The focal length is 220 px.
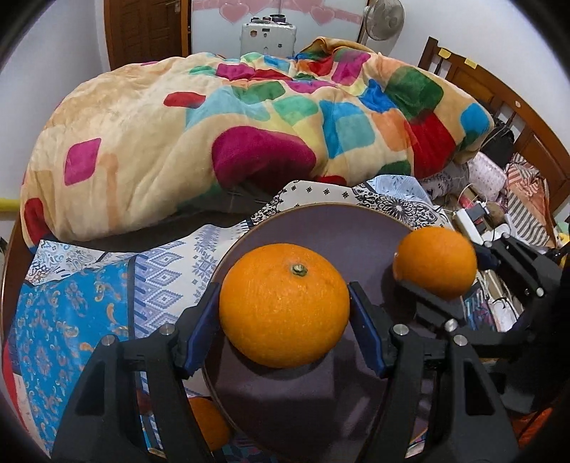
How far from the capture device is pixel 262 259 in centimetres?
9.5

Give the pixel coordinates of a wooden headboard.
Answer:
(499, 99)

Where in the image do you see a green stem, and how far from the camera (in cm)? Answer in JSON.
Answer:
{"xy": [299, 270], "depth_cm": 8.9}

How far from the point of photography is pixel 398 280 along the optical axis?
0.122 metres

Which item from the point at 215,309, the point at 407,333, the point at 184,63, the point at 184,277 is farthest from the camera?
the point at 184,63

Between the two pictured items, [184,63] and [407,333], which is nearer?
[407,333]

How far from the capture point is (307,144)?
1.073ft

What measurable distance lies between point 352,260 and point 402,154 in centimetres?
34.1

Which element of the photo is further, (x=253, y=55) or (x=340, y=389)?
(x=253, y=55)

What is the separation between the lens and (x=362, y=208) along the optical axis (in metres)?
0.176

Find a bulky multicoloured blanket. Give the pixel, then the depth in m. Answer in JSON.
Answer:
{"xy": [249, 124], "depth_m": 0.273}

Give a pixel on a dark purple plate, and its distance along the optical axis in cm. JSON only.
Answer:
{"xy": [320, 228], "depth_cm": 16.6}

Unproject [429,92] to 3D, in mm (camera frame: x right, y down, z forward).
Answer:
(354, -341, 373)

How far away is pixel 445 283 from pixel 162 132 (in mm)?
395

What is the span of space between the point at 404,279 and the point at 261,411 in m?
0.118

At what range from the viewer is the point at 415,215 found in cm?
19.4

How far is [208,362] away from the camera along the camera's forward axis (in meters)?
0.101

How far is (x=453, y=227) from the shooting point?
1.609ft

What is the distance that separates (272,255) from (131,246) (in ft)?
0.996

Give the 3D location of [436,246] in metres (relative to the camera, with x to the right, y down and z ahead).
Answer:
(0.090, 0.010, 0.108)

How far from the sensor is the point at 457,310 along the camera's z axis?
0.295 ft
